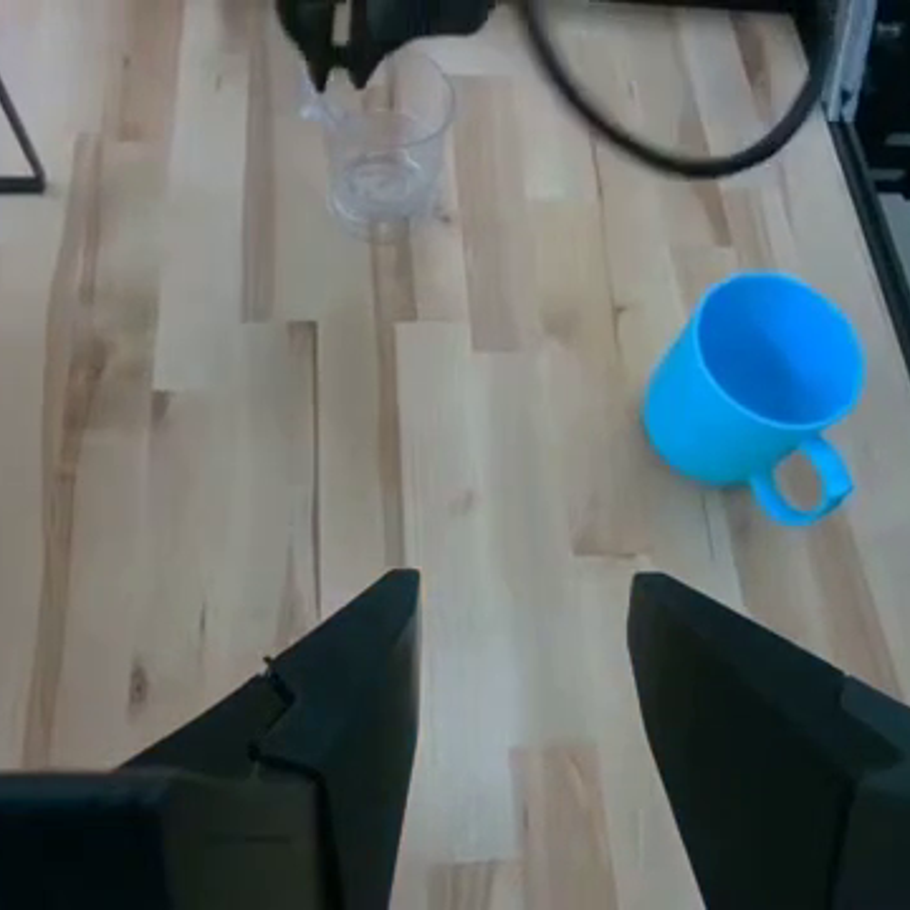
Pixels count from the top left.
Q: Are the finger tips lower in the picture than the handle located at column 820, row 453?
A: Yep.
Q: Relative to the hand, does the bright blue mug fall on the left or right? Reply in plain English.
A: Right, I think.
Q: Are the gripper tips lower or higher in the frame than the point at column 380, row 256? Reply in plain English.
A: The gripper tips are lower in the frame.
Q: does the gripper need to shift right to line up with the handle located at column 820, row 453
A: yep
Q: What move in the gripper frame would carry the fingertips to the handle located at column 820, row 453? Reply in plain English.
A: Move 16.0 cm right, 7.1 cm down and 26.5 cm forward.
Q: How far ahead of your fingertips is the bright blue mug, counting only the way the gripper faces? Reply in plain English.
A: 34.6 cm along the approach axis.
